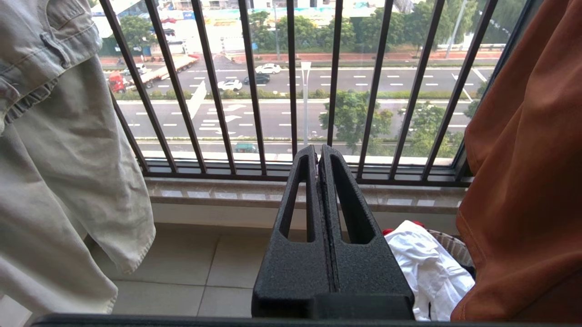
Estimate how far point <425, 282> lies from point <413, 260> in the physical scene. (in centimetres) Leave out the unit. 6.1
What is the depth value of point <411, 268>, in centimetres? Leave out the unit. 75.3
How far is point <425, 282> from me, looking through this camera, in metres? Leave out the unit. 0.751
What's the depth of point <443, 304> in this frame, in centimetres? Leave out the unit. 73.8
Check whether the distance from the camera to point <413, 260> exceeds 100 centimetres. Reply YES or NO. NO
